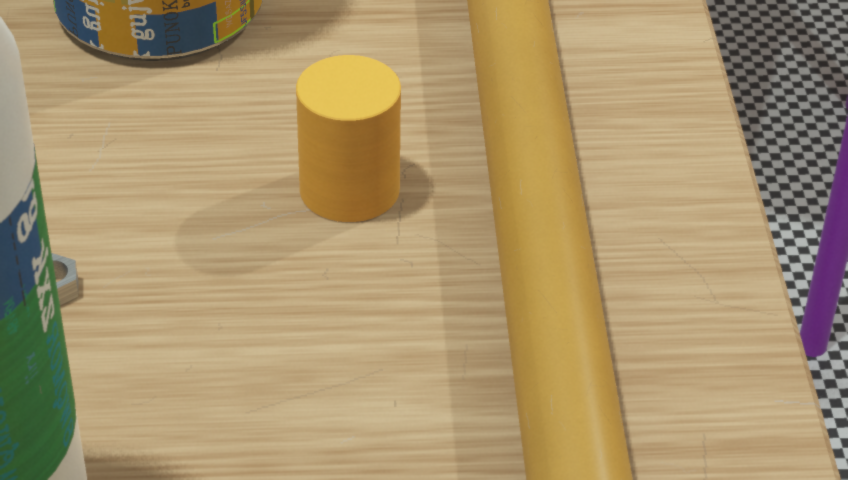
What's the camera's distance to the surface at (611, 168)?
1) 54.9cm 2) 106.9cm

1

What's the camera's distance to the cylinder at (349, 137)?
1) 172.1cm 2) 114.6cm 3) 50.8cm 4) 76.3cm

3

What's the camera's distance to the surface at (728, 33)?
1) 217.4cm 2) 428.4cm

1

